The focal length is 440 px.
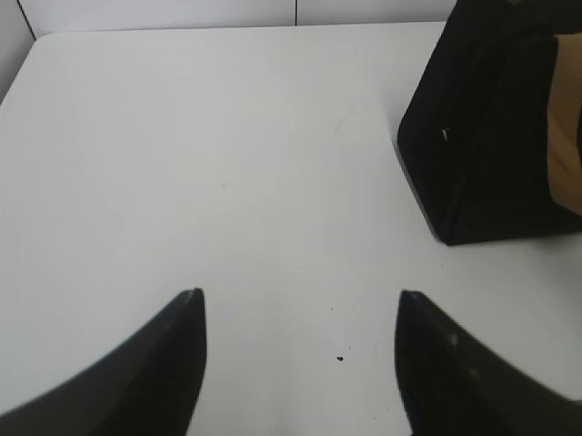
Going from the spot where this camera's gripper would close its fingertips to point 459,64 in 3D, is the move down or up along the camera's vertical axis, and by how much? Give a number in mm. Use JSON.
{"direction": "up", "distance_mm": 152}

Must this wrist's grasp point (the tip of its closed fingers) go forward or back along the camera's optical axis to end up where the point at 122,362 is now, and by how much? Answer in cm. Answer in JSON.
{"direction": "back", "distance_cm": 3.9}

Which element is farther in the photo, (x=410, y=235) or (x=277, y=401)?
(x=410, y=235)

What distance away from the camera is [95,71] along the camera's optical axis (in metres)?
0.657

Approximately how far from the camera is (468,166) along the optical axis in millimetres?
377

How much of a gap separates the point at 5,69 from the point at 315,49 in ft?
1.496

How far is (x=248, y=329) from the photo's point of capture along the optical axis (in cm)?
38.8

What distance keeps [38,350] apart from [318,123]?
1.294ft

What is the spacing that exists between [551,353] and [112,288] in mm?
388

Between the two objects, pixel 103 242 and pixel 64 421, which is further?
pixel 103 242

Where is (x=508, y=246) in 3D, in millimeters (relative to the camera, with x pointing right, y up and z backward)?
(217, -41, -454)

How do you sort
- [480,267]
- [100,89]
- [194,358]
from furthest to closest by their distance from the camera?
1. [100,89]
2. [480,267]
3. [194,358]

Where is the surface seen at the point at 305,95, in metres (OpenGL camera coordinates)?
(0.015, 0.154, -0.627)

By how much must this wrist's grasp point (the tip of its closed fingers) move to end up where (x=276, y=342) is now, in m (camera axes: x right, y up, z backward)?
(-0.017, -0.084, -0.260)

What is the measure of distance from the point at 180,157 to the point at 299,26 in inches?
14.46

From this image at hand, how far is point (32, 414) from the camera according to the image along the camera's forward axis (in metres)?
0.065

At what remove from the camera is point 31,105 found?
1.960 ft

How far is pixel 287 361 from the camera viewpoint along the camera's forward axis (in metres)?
0.370

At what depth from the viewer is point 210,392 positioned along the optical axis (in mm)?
352

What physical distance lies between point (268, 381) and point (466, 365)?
0.303 meters

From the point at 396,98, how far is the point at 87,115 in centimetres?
41.5

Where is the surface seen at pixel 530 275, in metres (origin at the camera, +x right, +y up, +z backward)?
(0.227, -0.067, -0.431)

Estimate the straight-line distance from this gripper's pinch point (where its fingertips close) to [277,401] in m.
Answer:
0.258

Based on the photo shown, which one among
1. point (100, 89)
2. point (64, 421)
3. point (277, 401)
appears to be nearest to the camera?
point (64, 421)

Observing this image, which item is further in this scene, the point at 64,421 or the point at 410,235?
the point at 410,235

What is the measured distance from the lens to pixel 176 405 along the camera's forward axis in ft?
0.313

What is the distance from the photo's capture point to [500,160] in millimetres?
367
